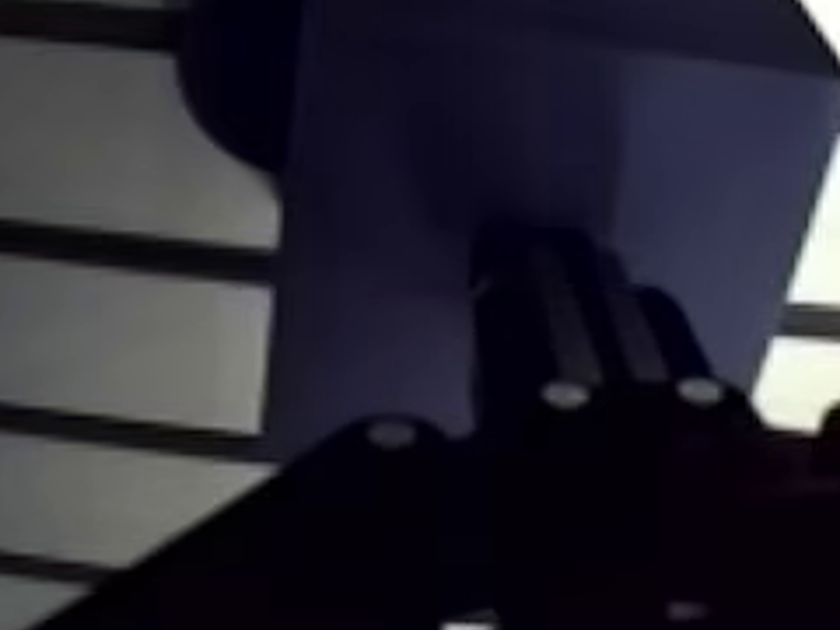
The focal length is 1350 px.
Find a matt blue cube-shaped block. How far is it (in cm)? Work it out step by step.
Location: (572, 78)
Edge pixels: (287, 154), (813, 204)
Size in the image = sqrt((813 - 287)**2 + (204 - 154)**2) = 528 px
Real size ~ 7.3 cm
Depth = focal length * real size / size in the image = 1350 * 7.3 / 528 = 18.7 cm
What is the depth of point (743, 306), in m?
0.187
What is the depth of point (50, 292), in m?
0.278
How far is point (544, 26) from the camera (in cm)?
17.4
